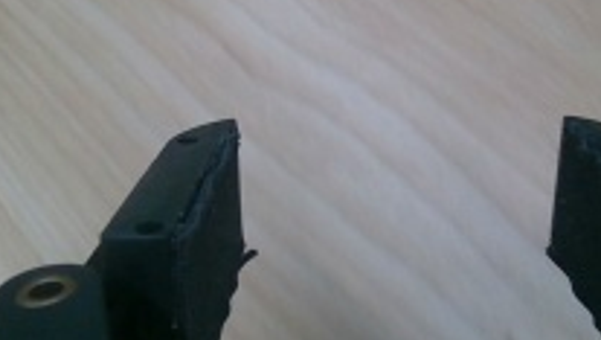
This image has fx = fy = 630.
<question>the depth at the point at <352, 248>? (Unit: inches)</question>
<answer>Depth: 6.0 in.</answer>
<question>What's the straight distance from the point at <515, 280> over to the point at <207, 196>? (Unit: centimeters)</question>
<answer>I get 9.7 cm.</answer>
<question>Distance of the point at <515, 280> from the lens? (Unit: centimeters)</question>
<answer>Somewhere near 15.1 cm.</answer>
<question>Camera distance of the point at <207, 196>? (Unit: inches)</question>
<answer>3.2 in.</answer>
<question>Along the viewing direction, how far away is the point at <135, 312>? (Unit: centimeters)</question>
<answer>The depth is 7.3 cm.</answer>
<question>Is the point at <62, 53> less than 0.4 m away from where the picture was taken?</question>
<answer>Yep.</answer>
